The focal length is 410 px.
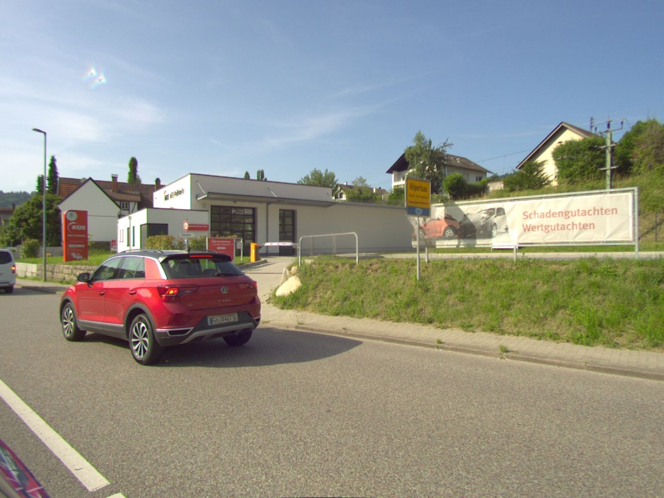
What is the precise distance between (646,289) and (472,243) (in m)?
3.24

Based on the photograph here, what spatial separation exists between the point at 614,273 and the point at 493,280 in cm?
198

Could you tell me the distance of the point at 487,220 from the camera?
887 centimetres

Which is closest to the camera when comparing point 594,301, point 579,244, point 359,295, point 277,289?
point 277,289

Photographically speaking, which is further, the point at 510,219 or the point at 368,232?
the point at 368,232

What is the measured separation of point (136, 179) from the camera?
71.5m

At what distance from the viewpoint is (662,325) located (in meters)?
5.95

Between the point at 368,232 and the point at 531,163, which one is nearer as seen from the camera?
the point at 368,232

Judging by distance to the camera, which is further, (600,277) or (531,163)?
(531,163)

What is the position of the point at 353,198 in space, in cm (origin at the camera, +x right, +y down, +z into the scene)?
(354, -817, 6834)

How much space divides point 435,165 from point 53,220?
50729 millimetres

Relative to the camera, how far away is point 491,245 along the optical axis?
8.82m

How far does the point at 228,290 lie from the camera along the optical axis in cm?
510

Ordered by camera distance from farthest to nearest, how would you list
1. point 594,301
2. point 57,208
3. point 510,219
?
point 57,208
point 510,219
point 594,301

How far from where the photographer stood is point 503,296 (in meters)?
7.71

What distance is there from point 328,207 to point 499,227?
2943 centimetres

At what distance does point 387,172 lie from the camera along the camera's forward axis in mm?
74423

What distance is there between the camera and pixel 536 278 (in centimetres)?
781

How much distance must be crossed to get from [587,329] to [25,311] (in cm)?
1394

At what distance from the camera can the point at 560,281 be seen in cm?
748

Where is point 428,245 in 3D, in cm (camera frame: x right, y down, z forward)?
(226, -7, 970)

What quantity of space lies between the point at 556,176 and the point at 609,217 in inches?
1756

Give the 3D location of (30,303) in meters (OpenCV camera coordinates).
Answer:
(-10.66, 1.86, 14.57)
